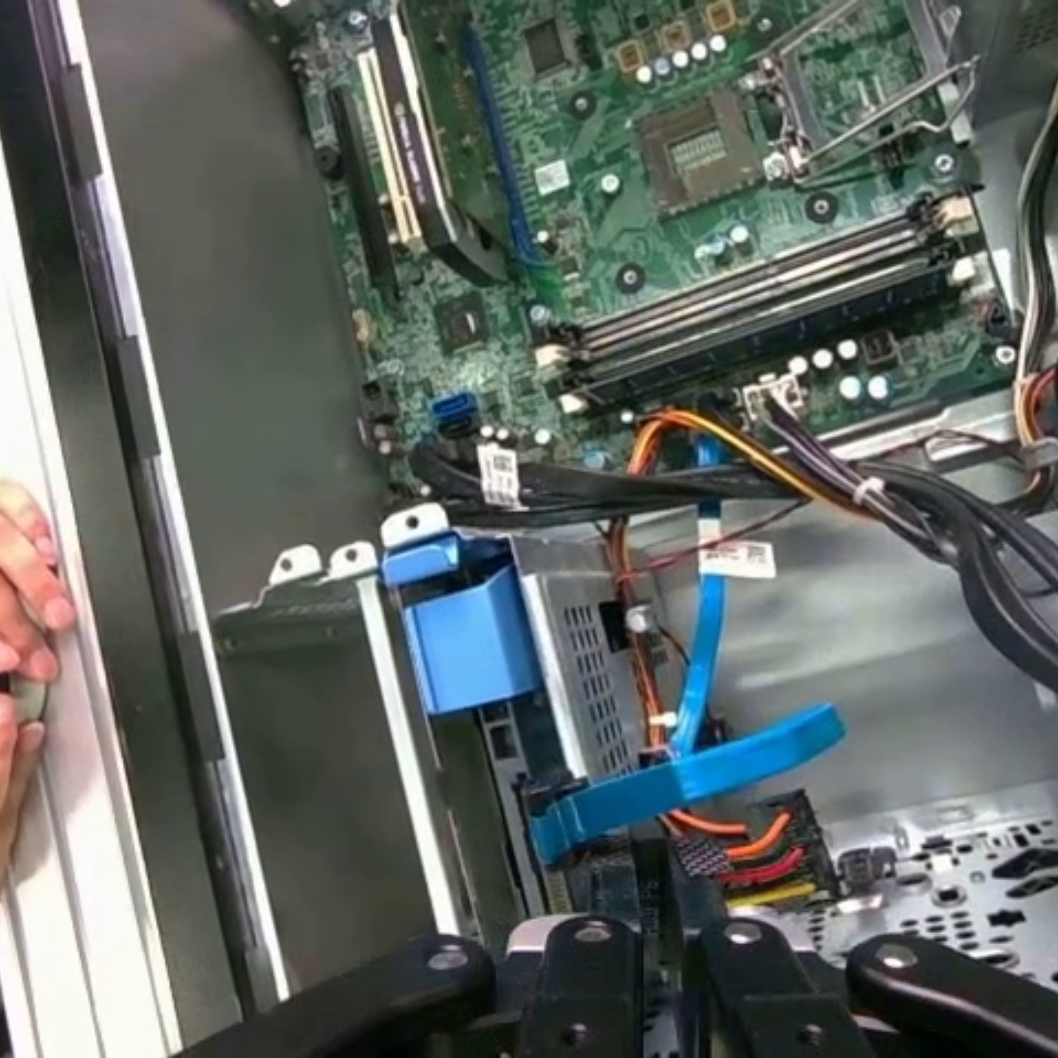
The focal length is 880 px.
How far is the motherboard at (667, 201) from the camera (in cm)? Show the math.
Real span: about 24.9 cm
Edge pixels: (343, 257), (960, 152)
Span in the image = sqrt((960 - 343)^2 + (257 - 152)^2) = 626 px
Depth = focal length * real span / span in the image = 880 * 24.9 / 626 = 35.0 cm
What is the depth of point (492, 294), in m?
0.358
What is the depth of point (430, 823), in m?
0.207
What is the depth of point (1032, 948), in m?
0.213
